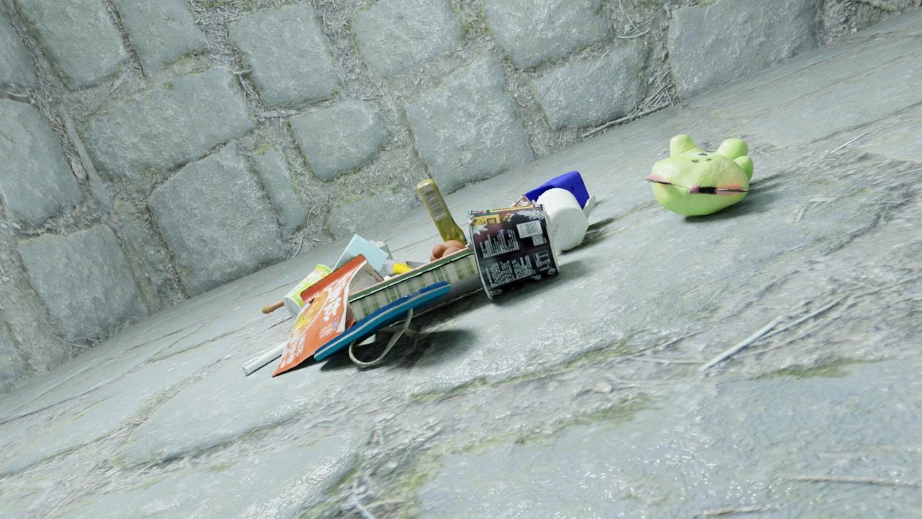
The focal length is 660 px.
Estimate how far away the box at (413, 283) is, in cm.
101.9
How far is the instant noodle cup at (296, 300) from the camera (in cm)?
144.1
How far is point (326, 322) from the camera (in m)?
1.086
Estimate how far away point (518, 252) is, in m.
0.909
